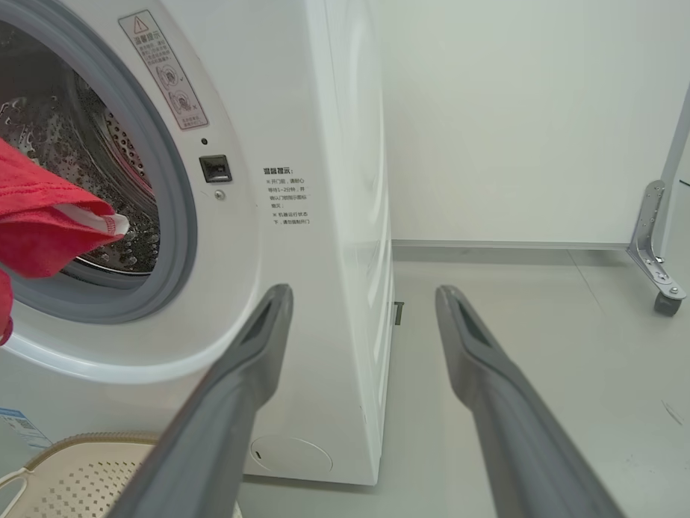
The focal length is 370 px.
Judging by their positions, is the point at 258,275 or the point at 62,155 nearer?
the point at 258,275

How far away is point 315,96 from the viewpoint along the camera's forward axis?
0.229 metres

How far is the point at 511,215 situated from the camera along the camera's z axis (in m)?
0.845

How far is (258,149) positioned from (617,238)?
886 millimetres

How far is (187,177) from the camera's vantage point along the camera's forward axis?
290mm

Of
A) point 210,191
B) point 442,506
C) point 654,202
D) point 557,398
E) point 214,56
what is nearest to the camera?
point 214,56

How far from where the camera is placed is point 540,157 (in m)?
0.758

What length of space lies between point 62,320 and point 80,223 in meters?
0.229

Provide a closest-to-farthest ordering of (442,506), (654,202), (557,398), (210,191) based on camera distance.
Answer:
(210,191) → (442,506) → (557,398) → (654,202)

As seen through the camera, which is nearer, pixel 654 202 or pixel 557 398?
pixel 557 398

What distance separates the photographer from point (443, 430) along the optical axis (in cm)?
56.7

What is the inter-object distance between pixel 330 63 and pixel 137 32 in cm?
12.6

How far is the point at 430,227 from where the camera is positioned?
90.5 centimetres

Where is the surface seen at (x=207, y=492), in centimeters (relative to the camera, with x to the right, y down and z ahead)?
(-2.1, 3.5, 5.5)

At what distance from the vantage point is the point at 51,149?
56.8 cm

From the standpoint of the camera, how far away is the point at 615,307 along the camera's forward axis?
762 mm

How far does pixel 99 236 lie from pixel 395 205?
27.60 inches

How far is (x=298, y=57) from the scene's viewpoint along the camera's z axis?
21.6 cm

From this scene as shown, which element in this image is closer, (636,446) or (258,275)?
(258,275)

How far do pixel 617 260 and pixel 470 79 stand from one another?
23.14 inches

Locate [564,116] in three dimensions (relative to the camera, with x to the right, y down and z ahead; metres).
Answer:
(0.424, -0.275, 0.706)

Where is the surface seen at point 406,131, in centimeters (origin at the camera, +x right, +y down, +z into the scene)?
(13.0, -27.1, 78.3)

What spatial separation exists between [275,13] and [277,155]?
0.082 metres
